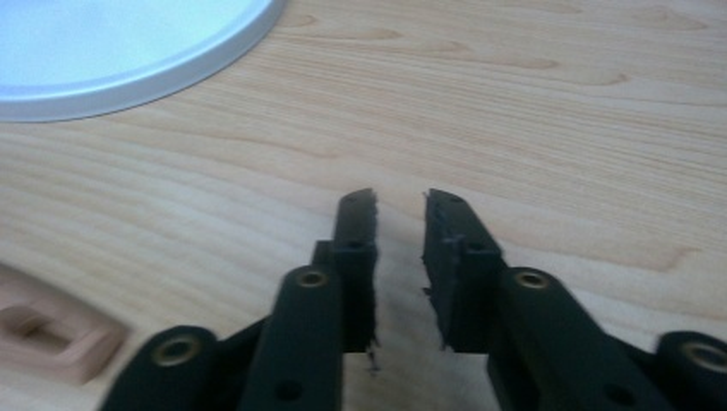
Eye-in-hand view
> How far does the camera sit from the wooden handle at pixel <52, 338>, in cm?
11 centimetres.
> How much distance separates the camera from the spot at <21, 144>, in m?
Maybe 0.16 metres.
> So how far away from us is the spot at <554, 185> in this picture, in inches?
6 inches, roughly.
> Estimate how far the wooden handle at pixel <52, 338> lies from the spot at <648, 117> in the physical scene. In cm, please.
It comes to 25 centimetres.
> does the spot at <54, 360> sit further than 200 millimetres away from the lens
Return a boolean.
False
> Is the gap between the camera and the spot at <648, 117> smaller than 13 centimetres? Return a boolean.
False
